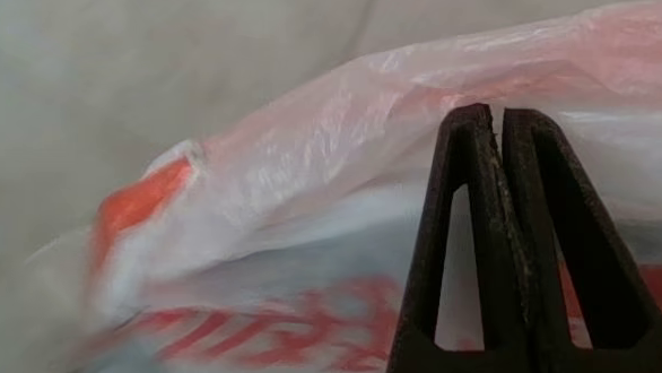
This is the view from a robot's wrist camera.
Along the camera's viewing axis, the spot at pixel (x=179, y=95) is 19.2 in out.
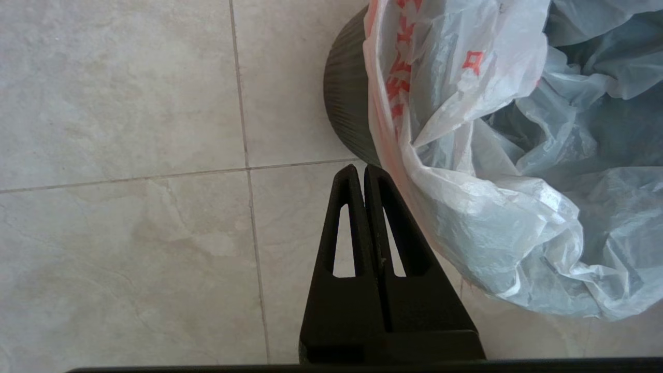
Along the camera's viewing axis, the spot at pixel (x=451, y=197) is 5.3 in out.
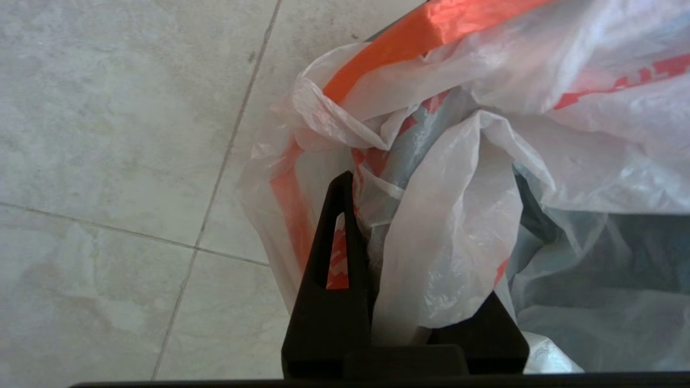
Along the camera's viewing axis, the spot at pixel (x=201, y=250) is 14.3 in out.
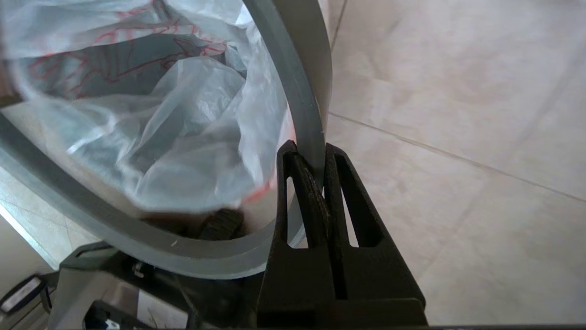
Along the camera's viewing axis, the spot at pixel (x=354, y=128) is 19.4 in out.
